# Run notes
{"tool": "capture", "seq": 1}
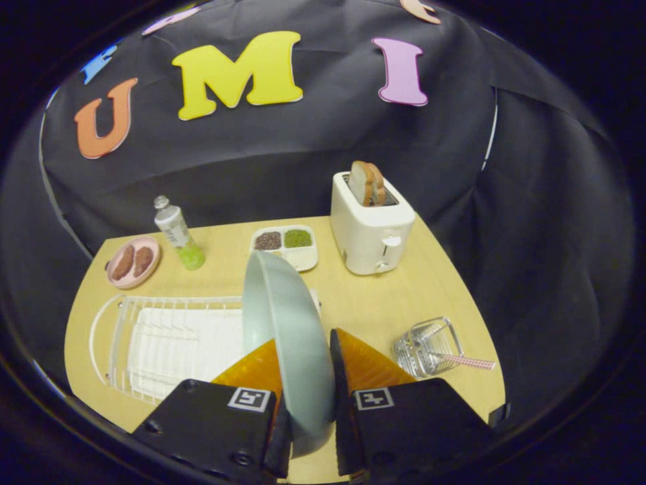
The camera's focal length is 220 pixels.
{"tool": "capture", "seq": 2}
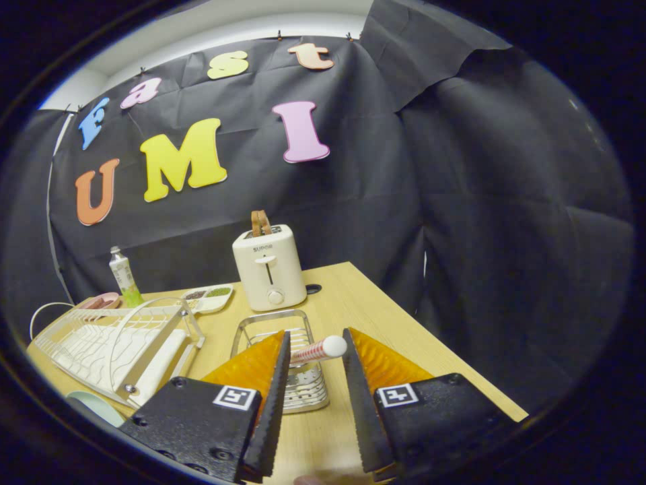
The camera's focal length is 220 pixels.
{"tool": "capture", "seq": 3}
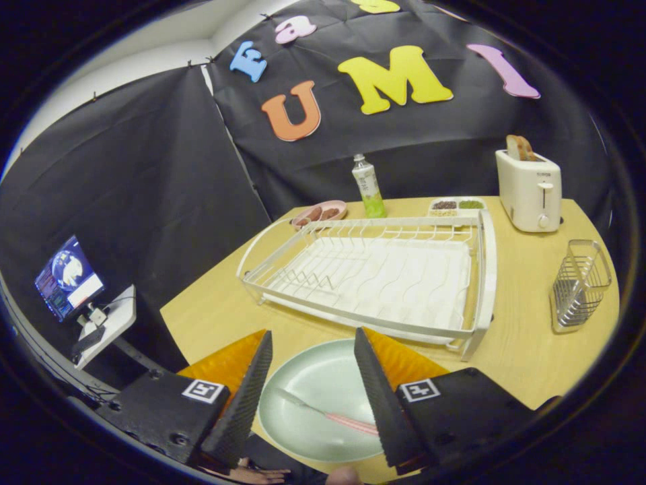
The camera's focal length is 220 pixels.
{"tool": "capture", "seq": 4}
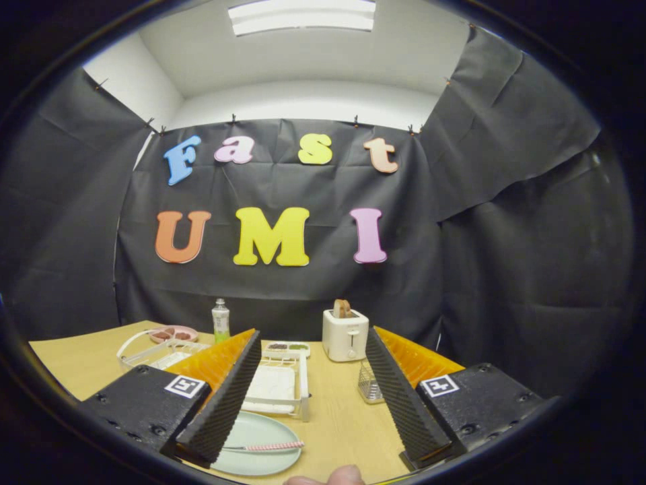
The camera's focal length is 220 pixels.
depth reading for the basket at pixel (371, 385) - 0.315 m
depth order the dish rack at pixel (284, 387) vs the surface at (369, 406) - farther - The dish rack at pixel (284, 387)
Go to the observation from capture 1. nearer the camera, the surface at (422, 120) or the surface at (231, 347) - The surface at (231, 347)
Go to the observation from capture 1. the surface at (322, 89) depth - 0.407 m
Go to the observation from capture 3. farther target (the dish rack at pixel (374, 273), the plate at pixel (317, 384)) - The dish rack
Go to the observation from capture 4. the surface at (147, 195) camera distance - 0.834 m
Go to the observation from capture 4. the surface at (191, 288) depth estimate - 0.813 m
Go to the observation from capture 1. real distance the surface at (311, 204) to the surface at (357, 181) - 0.252 m
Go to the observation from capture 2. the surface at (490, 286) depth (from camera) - 0.457 m
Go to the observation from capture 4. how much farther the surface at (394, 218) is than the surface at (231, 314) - 0.164 m
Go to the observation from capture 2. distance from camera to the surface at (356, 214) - 0.712 m
